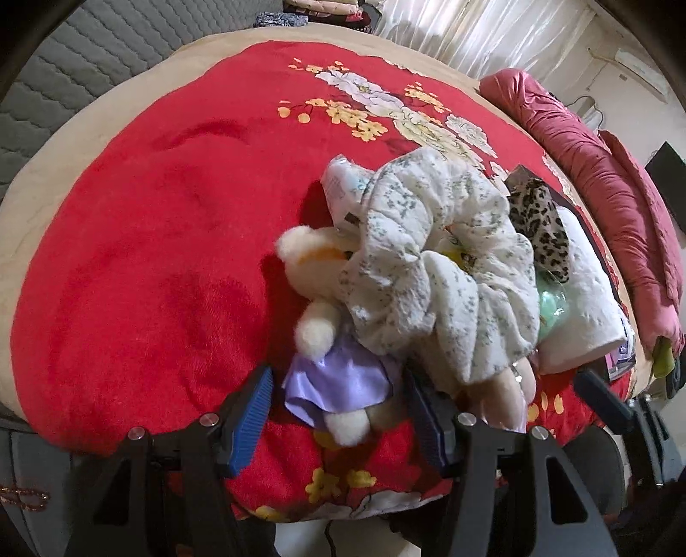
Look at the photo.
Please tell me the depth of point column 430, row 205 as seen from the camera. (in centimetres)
Looks like 9.4cm.

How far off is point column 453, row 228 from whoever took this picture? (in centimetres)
The camera is 11.0cm from point column 453, row 228.

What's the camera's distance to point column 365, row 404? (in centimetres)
Looks like 10.1cm.

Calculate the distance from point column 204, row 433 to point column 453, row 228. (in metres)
I get 0.128m.

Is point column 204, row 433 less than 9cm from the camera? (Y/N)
Y

